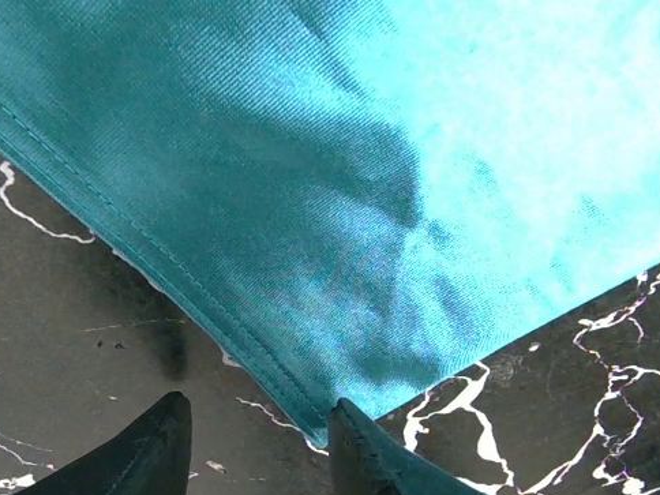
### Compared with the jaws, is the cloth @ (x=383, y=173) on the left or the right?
Hmm, right.

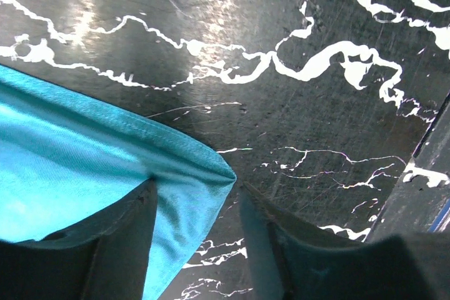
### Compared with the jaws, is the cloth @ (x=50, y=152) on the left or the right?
Hmm, left.

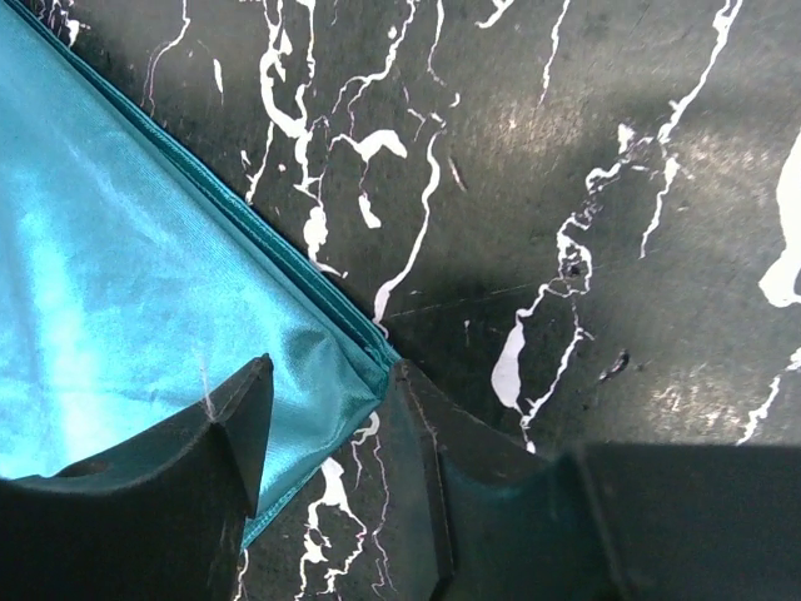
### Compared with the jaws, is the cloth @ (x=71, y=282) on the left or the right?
Hmm, left.

